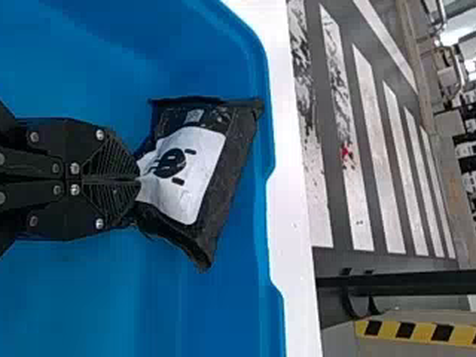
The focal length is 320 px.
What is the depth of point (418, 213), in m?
4.04
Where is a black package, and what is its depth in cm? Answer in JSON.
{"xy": [192, 153], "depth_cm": 19.1}
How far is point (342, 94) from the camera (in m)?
2.92
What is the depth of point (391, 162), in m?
3.63
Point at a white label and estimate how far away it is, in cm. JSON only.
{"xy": [176, 167], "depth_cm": 18.6}
